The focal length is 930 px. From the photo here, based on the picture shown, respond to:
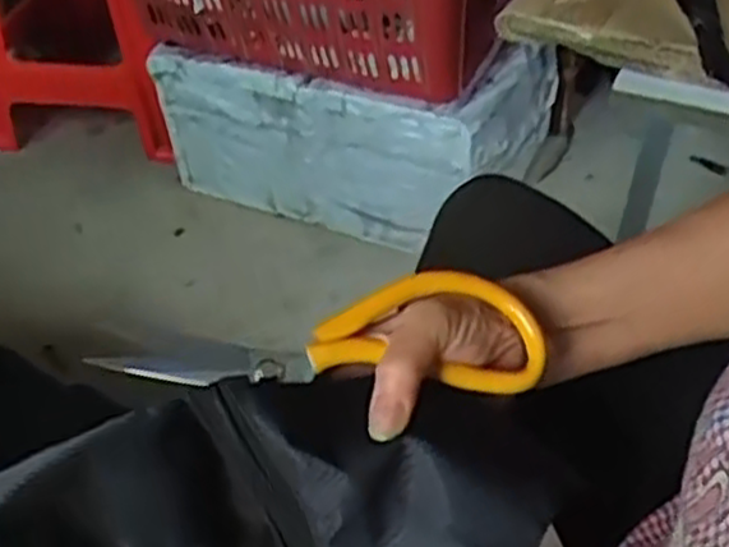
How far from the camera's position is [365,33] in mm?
1043

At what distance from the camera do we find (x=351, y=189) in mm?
1203

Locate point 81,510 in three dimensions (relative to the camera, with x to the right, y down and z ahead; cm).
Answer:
(-10.6, 8.9, 34.9)

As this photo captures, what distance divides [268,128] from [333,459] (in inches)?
36.15

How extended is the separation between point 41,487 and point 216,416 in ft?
0.229

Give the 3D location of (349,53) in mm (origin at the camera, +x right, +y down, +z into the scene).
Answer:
(-17, -250, 1054)

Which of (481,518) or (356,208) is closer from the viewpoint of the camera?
(481,518)

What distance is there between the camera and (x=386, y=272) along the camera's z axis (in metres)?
1.262

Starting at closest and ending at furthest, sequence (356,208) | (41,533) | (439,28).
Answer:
(41,533), (439,28), (356,208)

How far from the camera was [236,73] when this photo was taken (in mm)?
1175

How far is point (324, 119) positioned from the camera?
116.2 centimetres

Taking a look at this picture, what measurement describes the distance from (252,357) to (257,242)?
175mm

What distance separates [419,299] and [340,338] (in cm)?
3.9

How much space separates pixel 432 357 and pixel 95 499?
0.144 m

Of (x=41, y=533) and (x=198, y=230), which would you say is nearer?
(x=41, y=533)

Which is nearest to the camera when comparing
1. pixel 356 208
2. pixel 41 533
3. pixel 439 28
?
pixel 41 533

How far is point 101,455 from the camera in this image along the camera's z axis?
36.0 cm

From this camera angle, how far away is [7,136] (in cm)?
146.0

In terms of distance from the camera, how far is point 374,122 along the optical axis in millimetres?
1128

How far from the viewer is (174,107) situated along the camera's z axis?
49.36 inches

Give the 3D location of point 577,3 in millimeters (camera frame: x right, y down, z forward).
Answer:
(157, -199, 681)

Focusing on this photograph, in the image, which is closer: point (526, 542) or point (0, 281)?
point (526, 542)

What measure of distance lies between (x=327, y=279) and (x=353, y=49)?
311 millimetres
